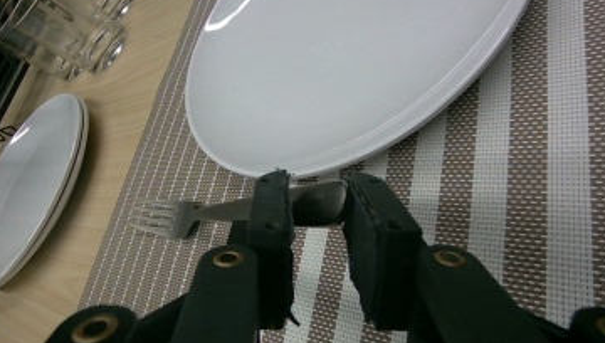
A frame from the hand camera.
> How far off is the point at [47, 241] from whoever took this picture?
Relative to the camera, the point at [47, 241] sits at a depth of 30.6 cm.
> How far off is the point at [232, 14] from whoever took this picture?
Relative to the camera, the point at [232, 14] sits at a depth of 25.9 cm.
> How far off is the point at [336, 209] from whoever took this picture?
Relative to the camera, the point at [336, 209] sits at a depth of 9.4 cm.
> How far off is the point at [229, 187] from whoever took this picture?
Relative to the camera, the point at [229, 187] sits at a depth of 20.9 cm.
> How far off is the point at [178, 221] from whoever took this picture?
Relative to the camera, the point at [178, 221] sits at a depth of 21.4 cm.
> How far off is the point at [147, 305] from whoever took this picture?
Relative to the camera, the point at [147, 305] sits at a depth of 20.7 cm.
